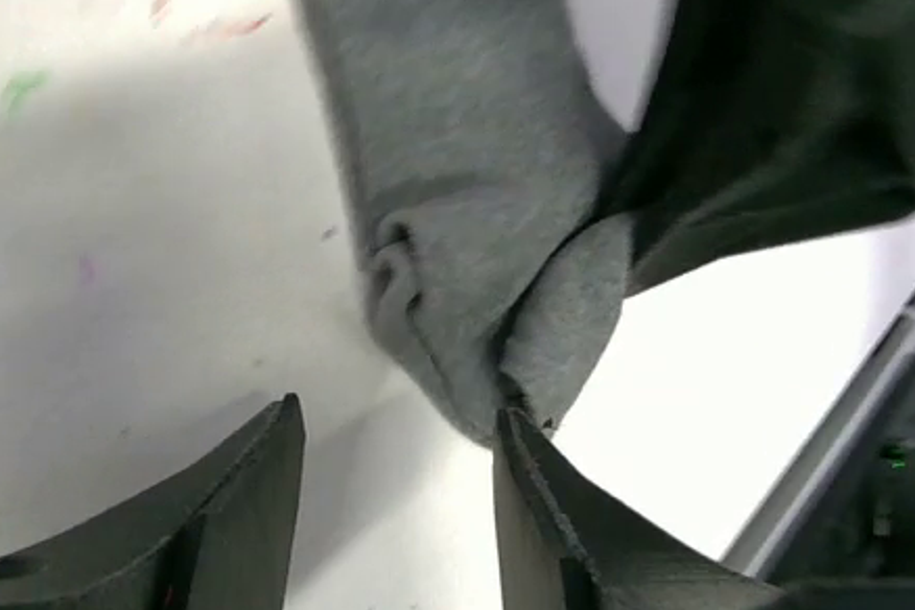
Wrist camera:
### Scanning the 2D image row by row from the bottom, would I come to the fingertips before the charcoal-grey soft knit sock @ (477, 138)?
Yes.

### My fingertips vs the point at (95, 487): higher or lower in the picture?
Higher.

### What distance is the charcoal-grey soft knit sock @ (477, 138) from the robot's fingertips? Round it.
8 cm.

